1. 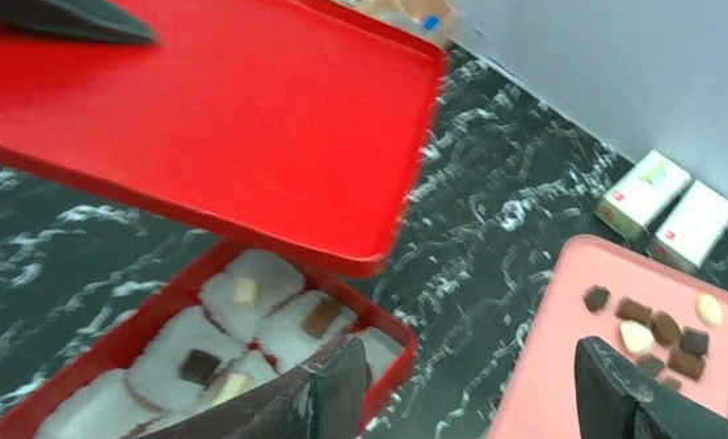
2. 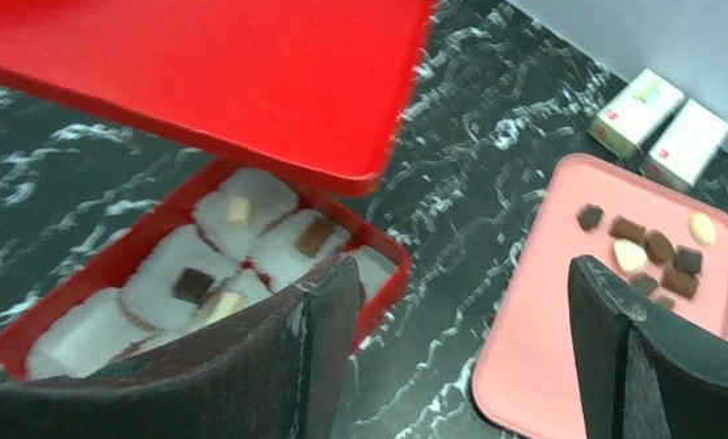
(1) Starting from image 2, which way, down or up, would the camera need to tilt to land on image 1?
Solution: up
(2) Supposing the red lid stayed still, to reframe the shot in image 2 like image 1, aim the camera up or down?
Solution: up
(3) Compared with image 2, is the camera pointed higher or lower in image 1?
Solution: higher
